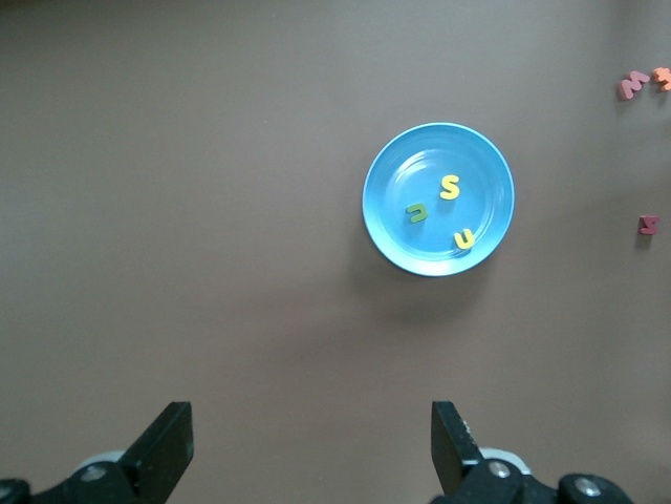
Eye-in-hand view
1. How wide is the blue plate from the gripper's point of view?
195 mm
2. Tell me how far into the scene the blue plate sits, measured from the camera.
534 mm
